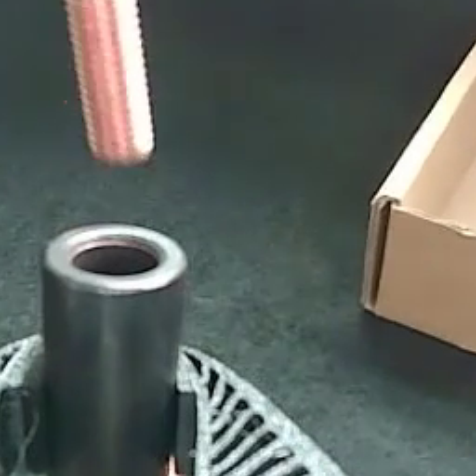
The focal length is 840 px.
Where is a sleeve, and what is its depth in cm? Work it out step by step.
Position in the image: (114, 359)
Opposite edges: (44, 362), (176, 371)
Size in pixels = √((176 − 44)² + (371 − 362)²) = 132 px
Actual size ≈ 1.8 cm
Depth = focal length × actual size ÷ size in pixels = 840 × 1.8 ÷ 132 = 11.5 cm
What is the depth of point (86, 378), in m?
0.11
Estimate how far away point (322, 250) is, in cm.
26.6
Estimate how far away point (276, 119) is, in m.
0.32
